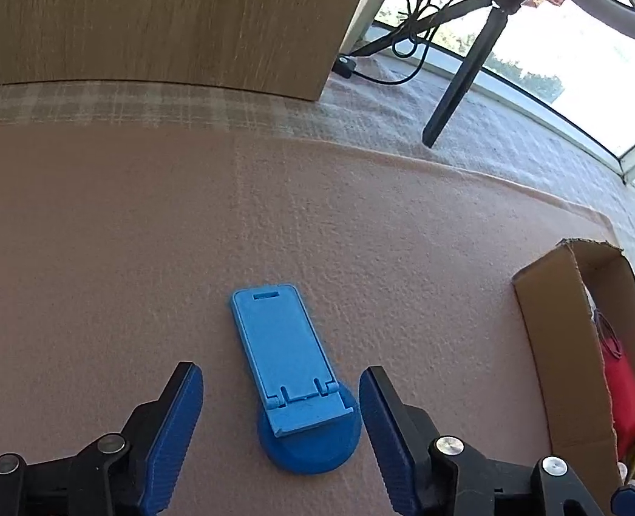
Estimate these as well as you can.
The vector from point (510, 255) to the blue phone stand at (285, 345) has a length of 0.24 m.
The distance from the camera to the blue phone stand at (285, 345) is 0.17 m.
The distance of point (139, 241) from point (203, 223) is about 0.04 m.
